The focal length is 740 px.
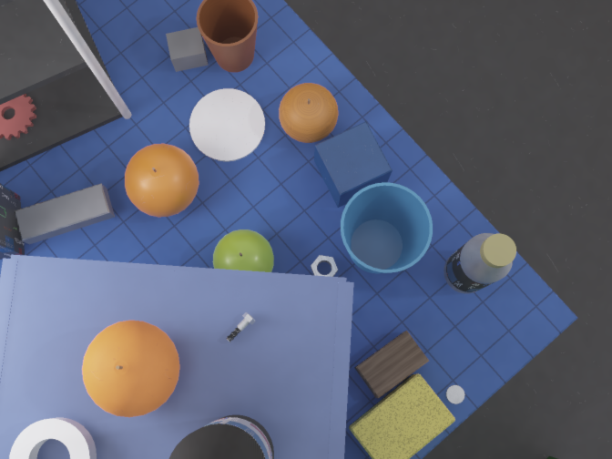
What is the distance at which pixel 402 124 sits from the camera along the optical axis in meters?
1.65

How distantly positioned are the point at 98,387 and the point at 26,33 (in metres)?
0.38

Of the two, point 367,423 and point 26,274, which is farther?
point 367,423

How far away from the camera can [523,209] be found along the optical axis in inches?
63.63

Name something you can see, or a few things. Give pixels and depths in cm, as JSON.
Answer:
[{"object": "nut", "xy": [327, 260], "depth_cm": 81.3}, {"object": "sponge", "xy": [402, 421], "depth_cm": 75.9}, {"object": "bolt", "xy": [241, 326], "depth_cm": 58.8}]

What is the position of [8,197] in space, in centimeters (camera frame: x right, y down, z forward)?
(-32.3, -3.5, 80.1)

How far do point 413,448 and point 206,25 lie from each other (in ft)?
1.64

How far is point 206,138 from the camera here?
84.9cm

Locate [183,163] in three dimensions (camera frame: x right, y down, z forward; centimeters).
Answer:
(-12.9, -7.0, 78.3)

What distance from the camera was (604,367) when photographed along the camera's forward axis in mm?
1551

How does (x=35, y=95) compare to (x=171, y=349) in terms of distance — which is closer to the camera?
(x=171, y=349)

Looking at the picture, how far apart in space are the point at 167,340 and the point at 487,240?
30.8 cm

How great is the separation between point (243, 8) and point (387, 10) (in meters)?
0.96

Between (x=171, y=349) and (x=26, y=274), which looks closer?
(x=171, y=349)

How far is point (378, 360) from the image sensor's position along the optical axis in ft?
2.55

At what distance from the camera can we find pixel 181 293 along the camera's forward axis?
60.0 centimetres

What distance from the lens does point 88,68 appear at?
85.9 centimetres

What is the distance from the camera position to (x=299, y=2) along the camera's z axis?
1709 mm
